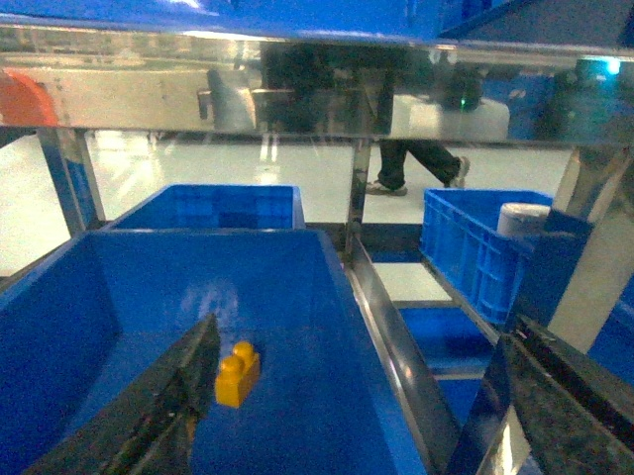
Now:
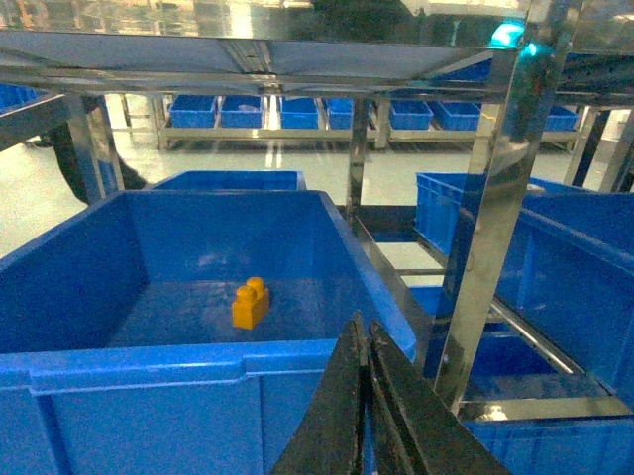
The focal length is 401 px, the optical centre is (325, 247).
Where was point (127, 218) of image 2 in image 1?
[93, 264]
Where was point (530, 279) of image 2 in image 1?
hidden
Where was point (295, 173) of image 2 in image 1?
[291, 189]
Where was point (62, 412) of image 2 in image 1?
out of view
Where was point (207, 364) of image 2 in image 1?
out of view
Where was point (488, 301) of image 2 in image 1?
hidden
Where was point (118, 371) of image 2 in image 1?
out of view
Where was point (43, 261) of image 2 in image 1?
out of view
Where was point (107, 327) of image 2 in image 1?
[64, 408]
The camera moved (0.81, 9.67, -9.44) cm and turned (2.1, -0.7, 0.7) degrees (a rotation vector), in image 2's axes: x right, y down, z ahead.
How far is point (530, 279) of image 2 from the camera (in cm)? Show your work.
Same point in image 1: hidden, so can't triangulate
Estimated depth ≈ 62.6 cm
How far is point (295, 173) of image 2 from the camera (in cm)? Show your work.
Same point in image 1: (291, 189)
Lens distortion: small
With the camera's turn undone = (291, 189) rotated by (-2.1, 0.7, -0.7) degrees = (295, 204)
Disparity in y = 204 - 173 = 31 px
Pixels from centre = 204 - 247 = -43 px
Depth = (focal length * move down - pixels from centre * move ahead) / disparity = (401 * 9.67 - (-43) * (-9.44)) / 31 = (3877.67 - 405.92) / 31 = 3471.75 / 31 = 112.0 cm
